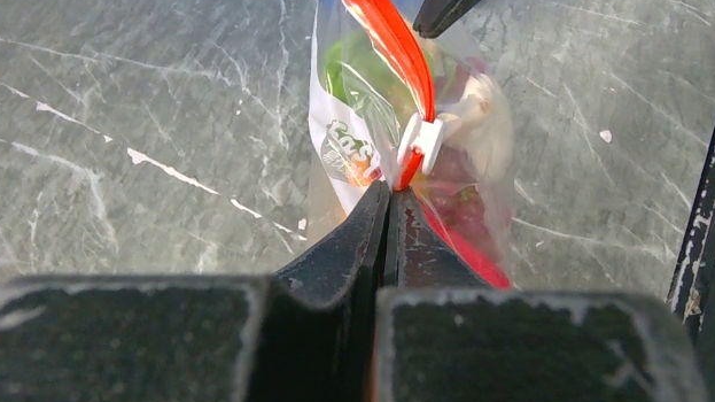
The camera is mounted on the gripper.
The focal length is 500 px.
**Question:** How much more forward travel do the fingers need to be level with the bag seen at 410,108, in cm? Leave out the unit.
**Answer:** 1.8

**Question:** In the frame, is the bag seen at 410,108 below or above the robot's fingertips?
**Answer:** above

